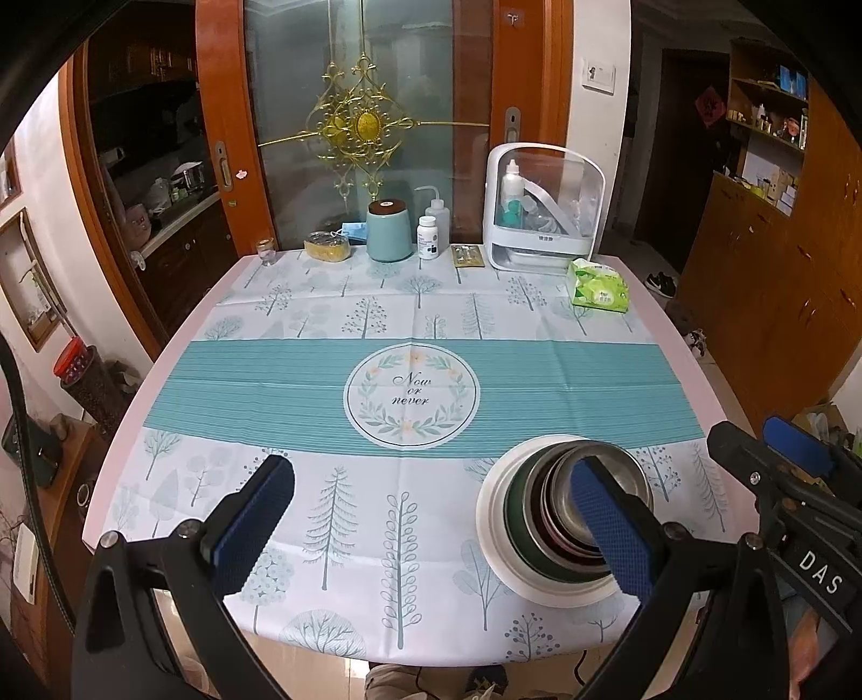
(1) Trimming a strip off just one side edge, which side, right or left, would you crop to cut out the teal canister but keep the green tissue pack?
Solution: left
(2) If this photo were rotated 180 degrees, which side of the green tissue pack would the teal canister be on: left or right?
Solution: right
